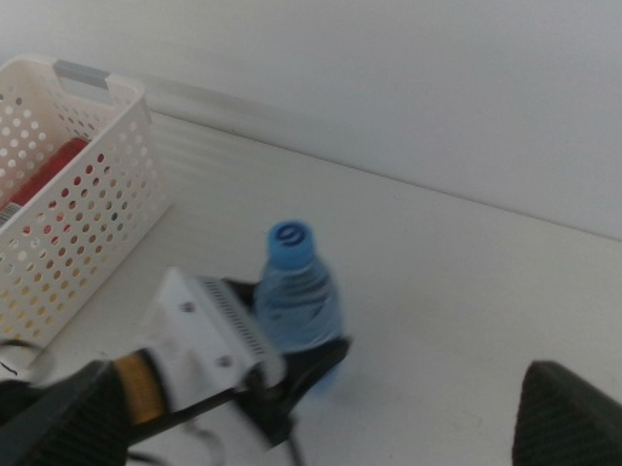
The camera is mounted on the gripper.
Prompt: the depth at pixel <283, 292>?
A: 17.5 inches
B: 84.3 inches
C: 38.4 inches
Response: A: 17.5 inches

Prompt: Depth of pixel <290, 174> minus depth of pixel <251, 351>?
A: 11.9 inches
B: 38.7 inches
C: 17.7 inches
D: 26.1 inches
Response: A: 11.9 inches

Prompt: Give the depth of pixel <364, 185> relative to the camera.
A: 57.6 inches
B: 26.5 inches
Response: B: 26.5 inches

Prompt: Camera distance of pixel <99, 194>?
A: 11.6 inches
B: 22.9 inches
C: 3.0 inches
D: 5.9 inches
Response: B: 22.9 inches

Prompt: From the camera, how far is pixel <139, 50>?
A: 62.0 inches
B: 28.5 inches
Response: B: 28.5 inches

